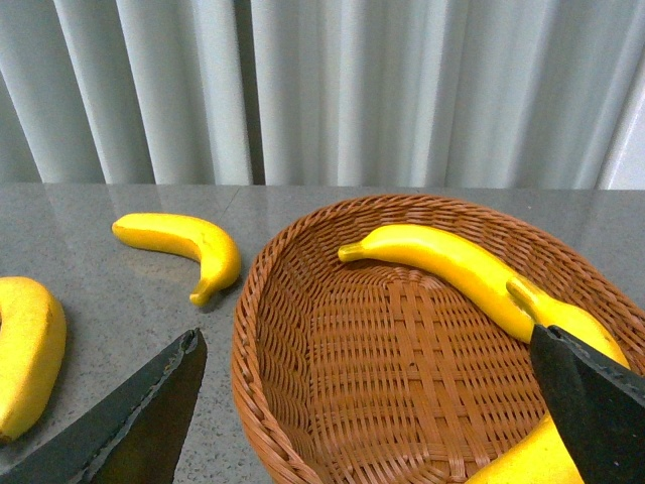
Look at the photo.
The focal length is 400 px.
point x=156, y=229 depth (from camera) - 42.6 centimeters
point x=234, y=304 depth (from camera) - 36.3 centimeters
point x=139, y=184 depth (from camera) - 65.5 centimeters
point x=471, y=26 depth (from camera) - 53.9 centimeters
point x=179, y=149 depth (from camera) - 62.2 centimeters
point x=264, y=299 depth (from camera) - 28.2 centimeters
